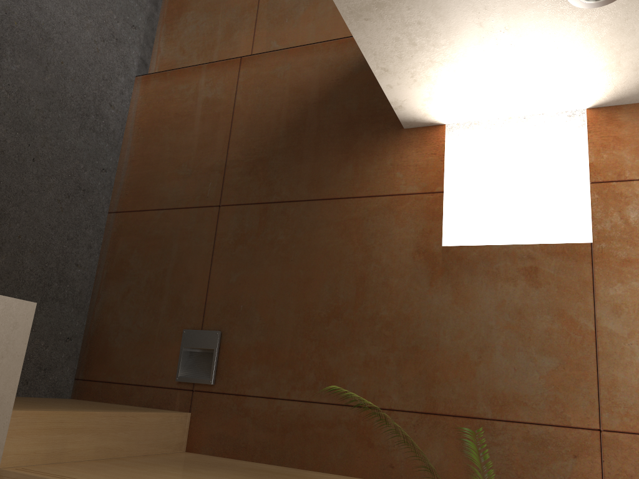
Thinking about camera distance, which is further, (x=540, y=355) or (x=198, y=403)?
(x=198, y=403)

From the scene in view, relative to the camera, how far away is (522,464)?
2.09 m

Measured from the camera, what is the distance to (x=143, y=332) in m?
2.96

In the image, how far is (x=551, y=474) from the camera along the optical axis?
6.71 ft

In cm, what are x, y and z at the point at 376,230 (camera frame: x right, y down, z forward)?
(27, -4, 260)

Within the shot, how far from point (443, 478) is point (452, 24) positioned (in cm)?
171

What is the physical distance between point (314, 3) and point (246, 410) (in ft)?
7.65

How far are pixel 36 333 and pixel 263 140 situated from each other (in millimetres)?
1550

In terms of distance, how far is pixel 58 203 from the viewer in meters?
2.99

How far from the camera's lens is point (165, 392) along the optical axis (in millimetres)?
2801

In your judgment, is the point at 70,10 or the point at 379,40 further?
the point at 70,10

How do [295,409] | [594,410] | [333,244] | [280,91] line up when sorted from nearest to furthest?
[594,410], [295,409], [333,244], [280,91]

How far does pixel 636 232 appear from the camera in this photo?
2.16m

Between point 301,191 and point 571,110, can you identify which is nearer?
point 571,110

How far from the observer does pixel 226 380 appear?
2.69 metres

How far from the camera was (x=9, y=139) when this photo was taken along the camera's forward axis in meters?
2.74

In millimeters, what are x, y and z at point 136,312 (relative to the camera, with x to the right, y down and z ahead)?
(-1000, 397, 3021)

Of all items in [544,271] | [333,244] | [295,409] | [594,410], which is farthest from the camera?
[333,244]

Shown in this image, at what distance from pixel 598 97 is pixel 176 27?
2.67 metres

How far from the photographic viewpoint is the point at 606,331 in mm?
2108

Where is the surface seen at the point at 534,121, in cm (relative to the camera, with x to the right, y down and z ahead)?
(98, -54, 252)

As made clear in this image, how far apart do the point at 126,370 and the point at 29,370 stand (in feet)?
1.53

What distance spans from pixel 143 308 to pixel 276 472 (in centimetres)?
123
